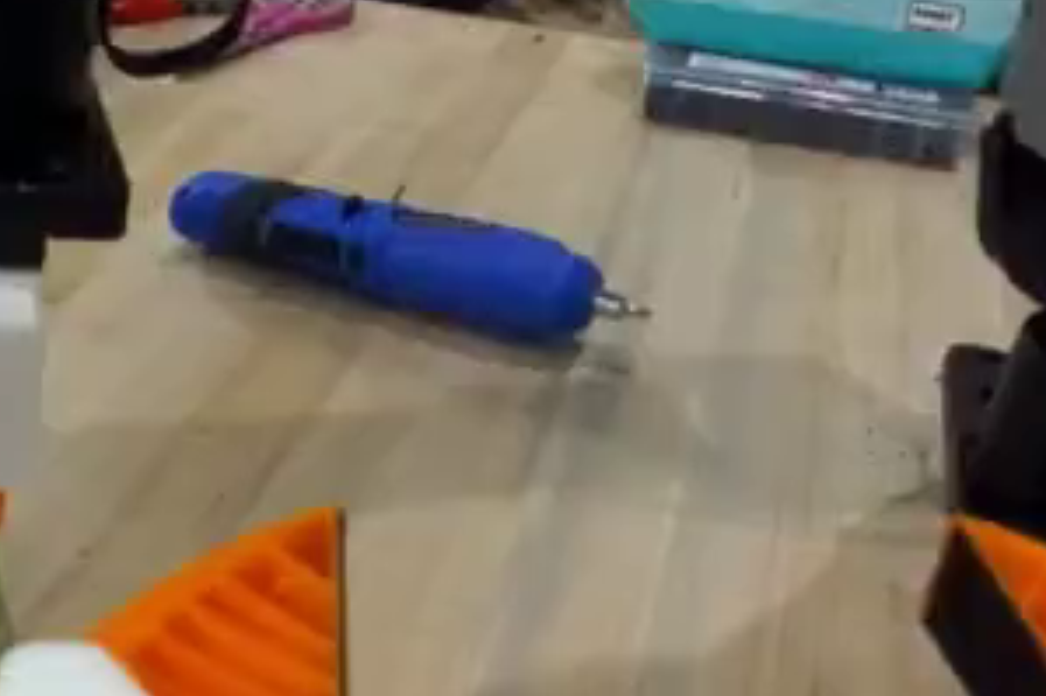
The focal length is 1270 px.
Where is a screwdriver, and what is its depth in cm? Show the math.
Pixel: (484, 278)
Edges: (172, 199), (644, 317)
Apparent size = √((644 − 172)² + (317 − 199)²) = 487 px
True size ≈ 22.8 cm
Distance = focal length × true size ÷ apparent size = 1270 × 22.8 ÷ 487 = 59.5 cm
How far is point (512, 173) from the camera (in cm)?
71.8
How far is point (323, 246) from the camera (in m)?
0.575
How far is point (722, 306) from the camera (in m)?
0.605
